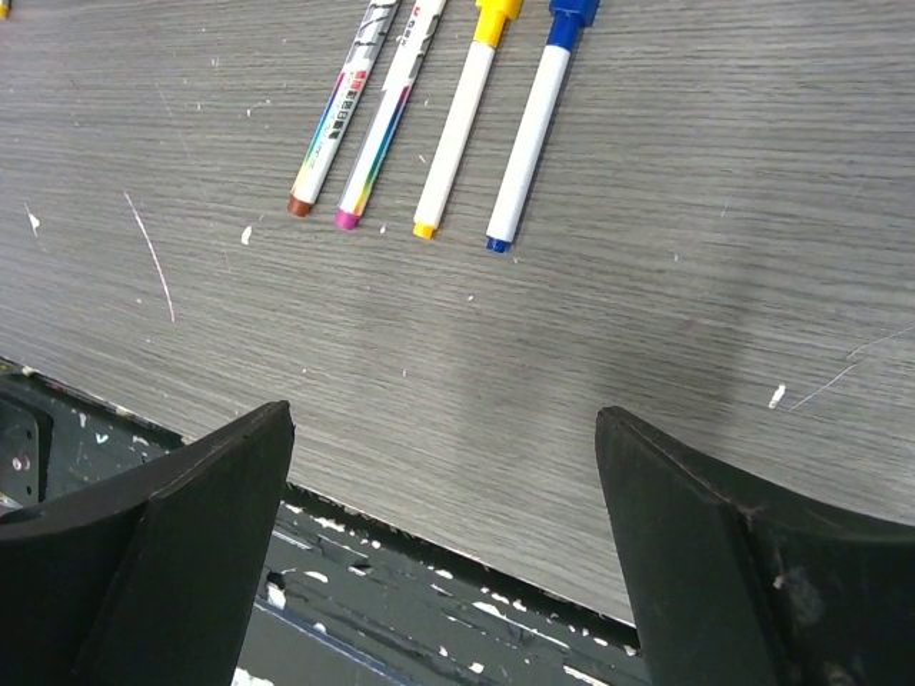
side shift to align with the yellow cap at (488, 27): 16 mm right
